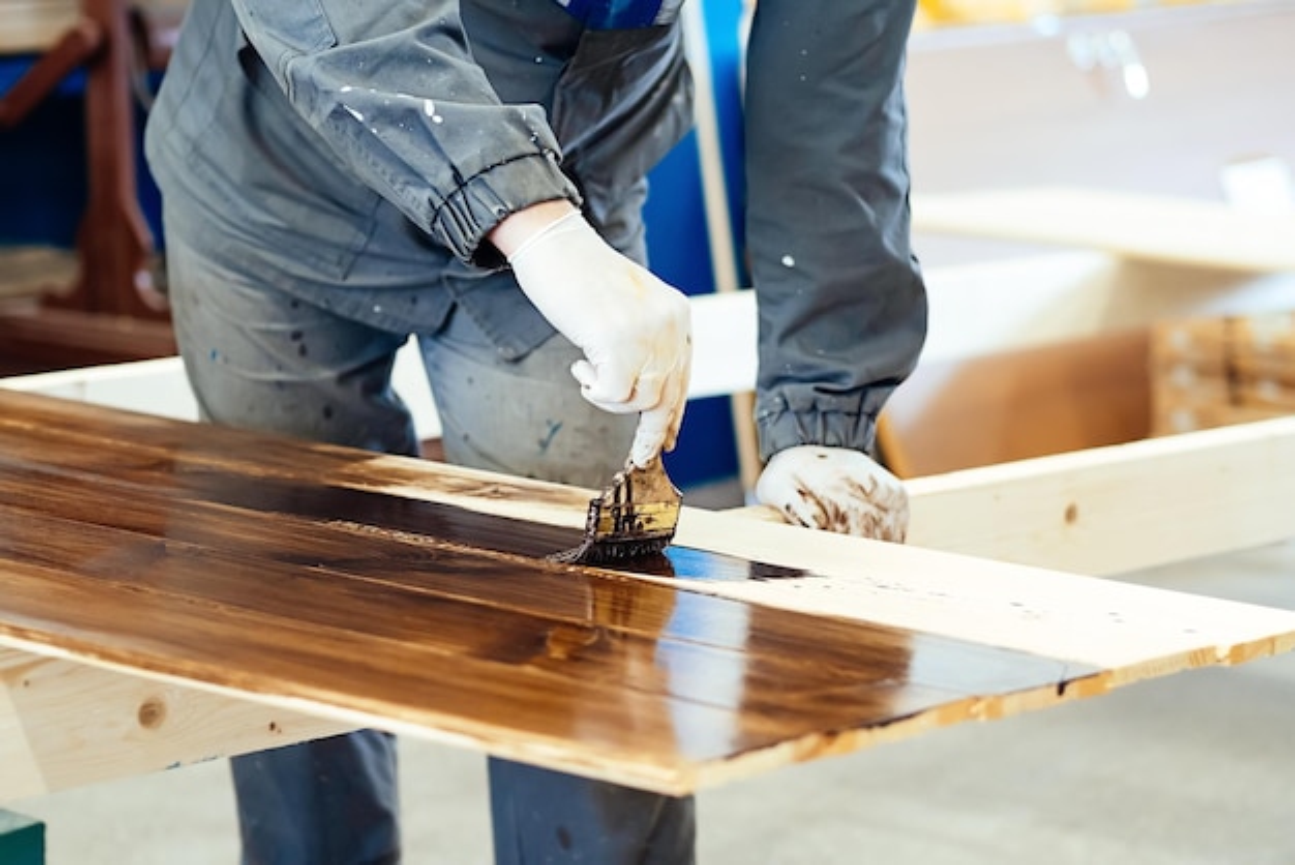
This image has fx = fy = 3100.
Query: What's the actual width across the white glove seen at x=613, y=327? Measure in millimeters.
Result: 83 millimeters
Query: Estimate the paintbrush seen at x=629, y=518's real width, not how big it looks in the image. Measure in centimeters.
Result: 5.9 centimeters
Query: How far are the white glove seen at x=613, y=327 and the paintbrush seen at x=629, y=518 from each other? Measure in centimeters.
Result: 18.8 centimeters
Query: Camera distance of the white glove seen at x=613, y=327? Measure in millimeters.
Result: 2006 millimeters
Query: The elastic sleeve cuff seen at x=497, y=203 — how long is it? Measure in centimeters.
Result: 9.1 centimeters
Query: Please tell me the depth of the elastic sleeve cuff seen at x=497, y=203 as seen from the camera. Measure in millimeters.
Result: 2030 millimeters
